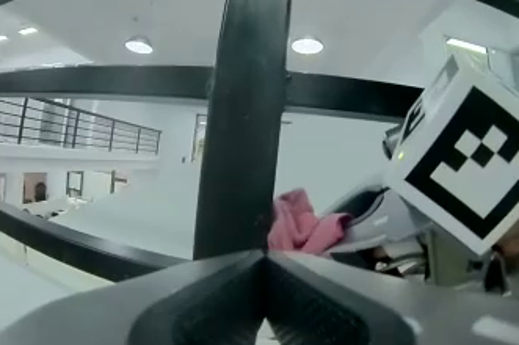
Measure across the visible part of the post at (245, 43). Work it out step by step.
Actual span ≈ 5.6 cm
Endpoints: (218, 40), (286, 48)
Span in the image = √((286 − 218)² + (48 − 40)²) = 68 px
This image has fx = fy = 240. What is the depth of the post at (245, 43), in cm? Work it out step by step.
Distance = focal length × actual span ÷ span in the image = 240 × 5.6 ÷ 68 = 19.8 cm
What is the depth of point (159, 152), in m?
7.336
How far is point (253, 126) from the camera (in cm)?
17.9
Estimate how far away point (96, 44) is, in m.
4.160
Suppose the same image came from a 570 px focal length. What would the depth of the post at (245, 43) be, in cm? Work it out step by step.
Distance = focal length × actual span ÷ span in the image = 570 × 5.6 ÷ 68 = 46.9 cm
